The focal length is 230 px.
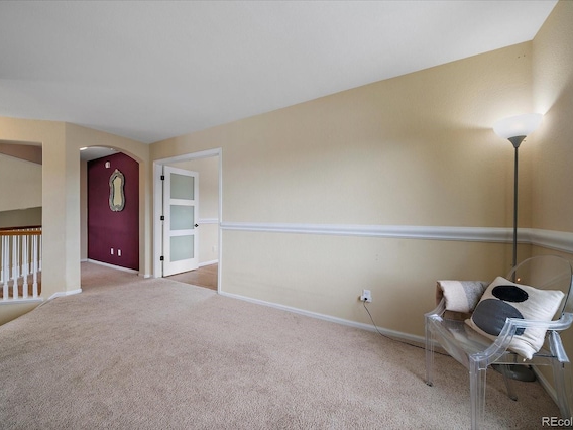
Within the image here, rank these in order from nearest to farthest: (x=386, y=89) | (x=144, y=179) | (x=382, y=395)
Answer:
(x=382, y=395) → (x=386, y=89) → (x=144, y=179)

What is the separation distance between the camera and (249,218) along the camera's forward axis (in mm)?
2878

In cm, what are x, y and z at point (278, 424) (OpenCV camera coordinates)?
(-4, 105, 114)

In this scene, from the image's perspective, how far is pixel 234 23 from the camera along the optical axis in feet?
4.80

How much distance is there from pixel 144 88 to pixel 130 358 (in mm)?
2368

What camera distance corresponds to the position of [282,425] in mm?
1138

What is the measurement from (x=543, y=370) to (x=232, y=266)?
2815 millimetres

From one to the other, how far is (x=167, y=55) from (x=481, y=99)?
240cm

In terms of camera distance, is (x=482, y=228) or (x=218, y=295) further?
(x=218, y=295)

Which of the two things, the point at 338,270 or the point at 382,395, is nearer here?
the point at 382,395

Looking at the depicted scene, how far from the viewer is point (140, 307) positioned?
260 cm

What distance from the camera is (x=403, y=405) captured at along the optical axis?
1.27 m

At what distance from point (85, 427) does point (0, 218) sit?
5.68 metres

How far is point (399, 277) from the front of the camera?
6.56 ft

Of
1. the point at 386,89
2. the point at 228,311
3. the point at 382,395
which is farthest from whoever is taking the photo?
the point at 228,311

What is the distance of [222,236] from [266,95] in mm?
1828

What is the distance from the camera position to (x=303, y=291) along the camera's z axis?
2.48m

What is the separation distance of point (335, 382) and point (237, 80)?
8.20 ft

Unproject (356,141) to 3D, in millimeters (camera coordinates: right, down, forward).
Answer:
(669, -700, 2196)

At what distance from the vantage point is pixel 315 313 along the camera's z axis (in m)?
2.40

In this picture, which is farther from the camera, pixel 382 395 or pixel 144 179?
pixel 144 179

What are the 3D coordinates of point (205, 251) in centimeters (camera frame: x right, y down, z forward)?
(-176, 80, 493)

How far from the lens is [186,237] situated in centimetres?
437
